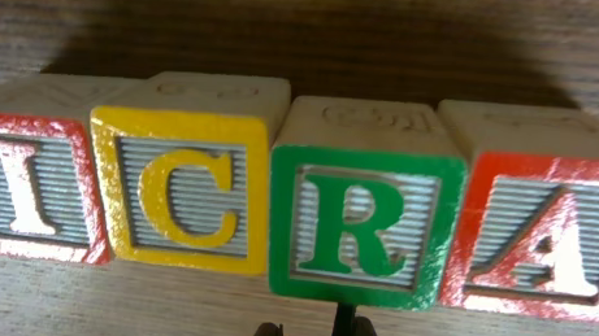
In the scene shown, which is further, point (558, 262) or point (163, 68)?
point (163, 68)

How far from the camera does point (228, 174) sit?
69mm

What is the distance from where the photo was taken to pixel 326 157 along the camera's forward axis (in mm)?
66

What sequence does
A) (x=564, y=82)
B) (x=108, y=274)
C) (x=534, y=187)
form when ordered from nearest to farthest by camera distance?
1. (x=534, y=187)
2. (x=564, y=82)
3. (x=108, y=274)

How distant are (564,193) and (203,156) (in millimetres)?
56

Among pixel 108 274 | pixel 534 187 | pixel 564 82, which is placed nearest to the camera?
pixel 534 187

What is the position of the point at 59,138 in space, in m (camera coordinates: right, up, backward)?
(-0.040, 0.005, -0.069)

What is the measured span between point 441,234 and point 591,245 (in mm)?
24

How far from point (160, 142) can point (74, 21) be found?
4.4 cm

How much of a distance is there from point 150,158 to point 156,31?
3.5cm

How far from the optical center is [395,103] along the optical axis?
90 millimetres

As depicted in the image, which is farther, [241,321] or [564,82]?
[241,321]

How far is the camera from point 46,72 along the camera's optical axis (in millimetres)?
96

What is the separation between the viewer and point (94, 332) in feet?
0.42

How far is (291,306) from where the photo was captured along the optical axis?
11.7 centimetres

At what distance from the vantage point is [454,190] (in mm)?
65

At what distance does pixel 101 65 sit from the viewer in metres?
0.10

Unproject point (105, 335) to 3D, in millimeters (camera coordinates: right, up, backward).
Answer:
(-62, -53, -129)

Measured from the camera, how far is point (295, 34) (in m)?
0.09

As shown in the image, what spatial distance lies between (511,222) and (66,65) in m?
0.10

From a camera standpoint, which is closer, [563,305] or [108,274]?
[563,305]

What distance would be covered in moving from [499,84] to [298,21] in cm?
4.3

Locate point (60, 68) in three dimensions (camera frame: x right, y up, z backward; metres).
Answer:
(-0.055, 0.023, -0.096)
